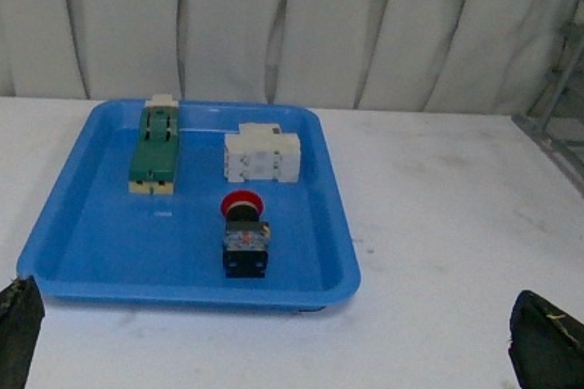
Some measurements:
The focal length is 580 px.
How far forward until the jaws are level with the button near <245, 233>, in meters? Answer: 0.309 meters
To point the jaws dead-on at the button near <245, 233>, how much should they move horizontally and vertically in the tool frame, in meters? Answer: 0.018 meters to the right / 0.221 meters down
